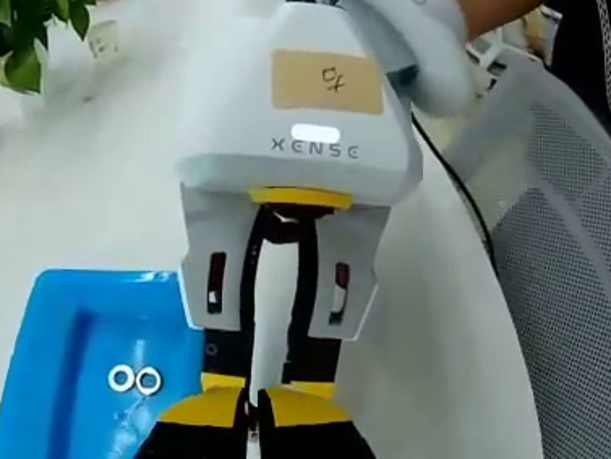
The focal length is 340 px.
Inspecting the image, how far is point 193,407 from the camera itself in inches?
3.44

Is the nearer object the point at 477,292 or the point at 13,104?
the point at 477,292

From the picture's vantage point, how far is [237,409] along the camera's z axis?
0.09 m

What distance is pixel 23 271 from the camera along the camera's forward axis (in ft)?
0.77

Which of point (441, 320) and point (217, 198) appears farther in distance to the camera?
point (441, 320)

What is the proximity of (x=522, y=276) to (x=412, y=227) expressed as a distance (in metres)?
0.13

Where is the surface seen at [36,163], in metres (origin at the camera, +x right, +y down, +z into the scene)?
(-0.339, -0.088, 0.333)

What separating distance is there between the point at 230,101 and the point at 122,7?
132.1 centimetres

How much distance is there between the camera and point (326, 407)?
9.2cm

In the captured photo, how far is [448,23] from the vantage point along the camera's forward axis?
71mm

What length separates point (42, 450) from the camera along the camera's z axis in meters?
0.14

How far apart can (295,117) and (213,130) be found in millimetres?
19

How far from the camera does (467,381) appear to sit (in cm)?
21.3

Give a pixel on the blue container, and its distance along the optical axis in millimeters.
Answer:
(68, 411), 166 millimeters

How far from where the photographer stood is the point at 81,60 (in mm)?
558

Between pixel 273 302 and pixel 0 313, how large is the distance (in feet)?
0.80

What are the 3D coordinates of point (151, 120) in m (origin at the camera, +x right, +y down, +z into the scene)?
(-0.195, -0.142, 0.394)

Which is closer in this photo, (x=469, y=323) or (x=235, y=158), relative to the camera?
(x=235, y=158)
